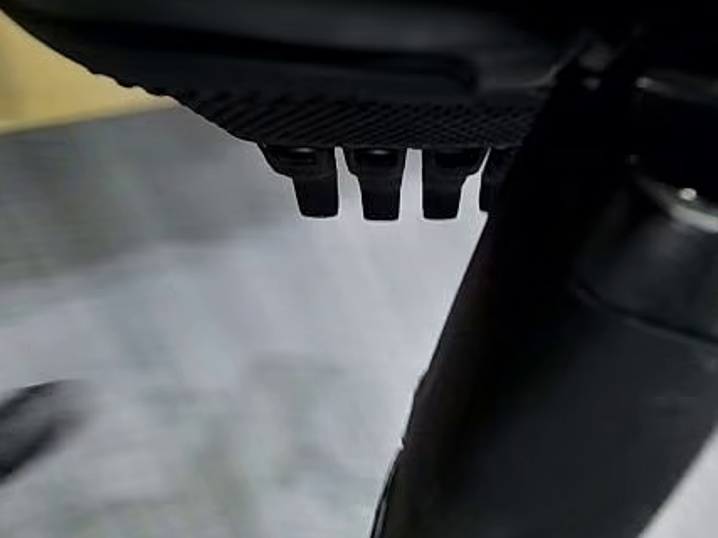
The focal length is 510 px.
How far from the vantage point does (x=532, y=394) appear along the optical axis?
0.058 m

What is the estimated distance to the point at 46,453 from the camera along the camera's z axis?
22.38 inches

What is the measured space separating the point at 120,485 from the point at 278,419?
0.191 meters

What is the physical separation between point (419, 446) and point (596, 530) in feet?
0.087

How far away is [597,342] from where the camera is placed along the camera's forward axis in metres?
0.052

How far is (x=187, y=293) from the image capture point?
664 millimetres

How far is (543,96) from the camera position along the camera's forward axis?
2.41 inches

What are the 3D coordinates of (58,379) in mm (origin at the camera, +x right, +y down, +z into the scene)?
(-320, 119, 585)

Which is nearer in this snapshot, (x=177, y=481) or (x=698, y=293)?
(x=698, y=293)

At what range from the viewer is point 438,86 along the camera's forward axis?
0.062 metres

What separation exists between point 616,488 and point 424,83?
5.6 cm

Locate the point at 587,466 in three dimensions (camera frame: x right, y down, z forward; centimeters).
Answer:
(2.9, 2.5, 6.0)

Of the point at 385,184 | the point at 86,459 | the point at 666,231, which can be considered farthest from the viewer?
the point at 86,459

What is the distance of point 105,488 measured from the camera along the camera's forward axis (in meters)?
0.589

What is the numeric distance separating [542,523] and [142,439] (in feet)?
2.075

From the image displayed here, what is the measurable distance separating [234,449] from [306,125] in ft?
2.127

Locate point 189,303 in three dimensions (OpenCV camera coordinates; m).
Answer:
(-0.209, 0.044, 0.663)

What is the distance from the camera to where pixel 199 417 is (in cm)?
64.8

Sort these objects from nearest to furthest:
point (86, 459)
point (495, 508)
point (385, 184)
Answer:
point (495, 508) → point (385, 184) → point (86, 459)

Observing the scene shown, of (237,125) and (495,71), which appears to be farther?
(237,125)

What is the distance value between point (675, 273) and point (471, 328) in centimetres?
2.4

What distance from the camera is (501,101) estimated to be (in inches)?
2.54

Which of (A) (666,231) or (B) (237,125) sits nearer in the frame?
(A) (666,231)
